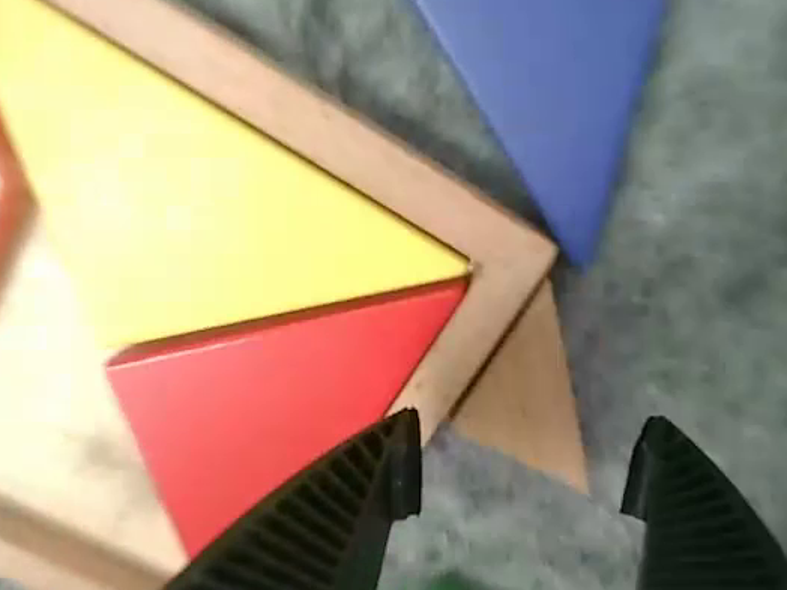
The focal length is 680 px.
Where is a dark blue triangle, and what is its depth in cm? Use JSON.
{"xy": [553, 78], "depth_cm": 11.1}
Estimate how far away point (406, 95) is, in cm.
12.0
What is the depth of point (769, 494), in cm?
14.8
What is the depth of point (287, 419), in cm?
13.1
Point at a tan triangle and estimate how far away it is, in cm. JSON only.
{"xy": [523, 392], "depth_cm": 13.5}
